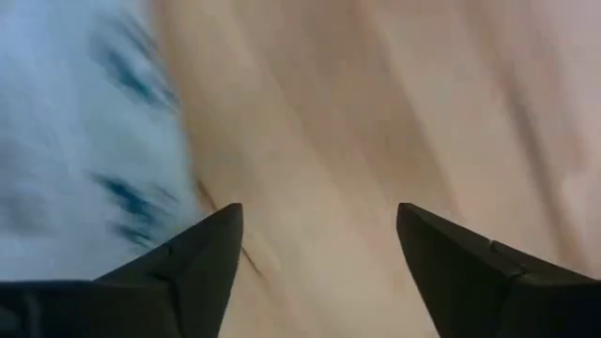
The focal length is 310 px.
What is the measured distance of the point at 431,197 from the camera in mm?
147

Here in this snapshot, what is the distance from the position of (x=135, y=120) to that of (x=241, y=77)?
0.052 meters

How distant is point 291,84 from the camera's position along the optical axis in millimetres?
136

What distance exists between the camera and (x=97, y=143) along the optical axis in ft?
0.451

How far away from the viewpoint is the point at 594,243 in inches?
6.04

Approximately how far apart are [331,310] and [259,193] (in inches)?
2.86

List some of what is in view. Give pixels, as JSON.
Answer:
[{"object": "pack", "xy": [75, 142]}]

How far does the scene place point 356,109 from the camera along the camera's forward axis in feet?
0.454

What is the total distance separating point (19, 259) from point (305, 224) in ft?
0.456

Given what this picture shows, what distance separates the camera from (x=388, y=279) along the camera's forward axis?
156 mm

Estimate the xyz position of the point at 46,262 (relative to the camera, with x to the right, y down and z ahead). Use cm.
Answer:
(-12.3, 4.6, 14.7)

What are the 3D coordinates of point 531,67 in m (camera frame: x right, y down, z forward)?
(0.105, -0.046, 0.136)

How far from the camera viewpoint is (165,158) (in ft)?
0.463

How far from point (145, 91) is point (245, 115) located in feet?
0.146

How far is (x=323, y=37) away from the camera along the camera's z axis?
0.432 feet
